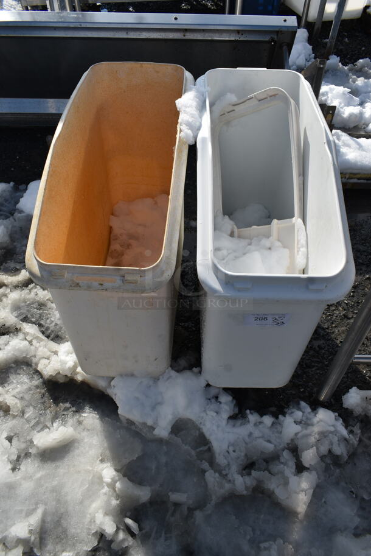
> Could you check if the bin rim at column 113, row 273 is closer to the camera than 740 millimetres?
Nope
> What's the depth to the point at column 247, row 114? Measure in millimeters. Number only.
1574
> Okay, the point at column 194, row 130 versus the point at column 65, row 270: which one's closer to the camera?
point at column 65, row 270
